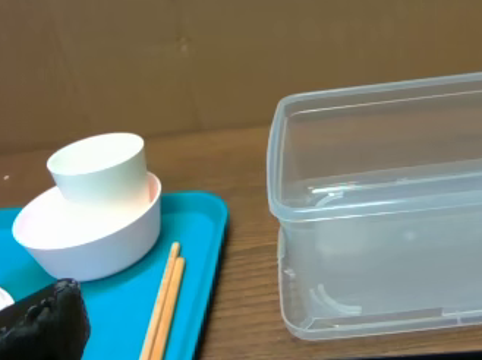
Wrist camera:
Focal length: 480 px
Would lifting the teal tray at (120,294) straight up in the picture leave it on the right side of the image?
no
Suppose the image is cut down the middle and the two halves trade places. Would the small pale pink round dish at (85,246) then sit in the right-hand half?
yes
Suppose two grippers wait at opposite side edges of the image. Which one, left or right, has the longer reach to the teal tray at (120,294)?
right
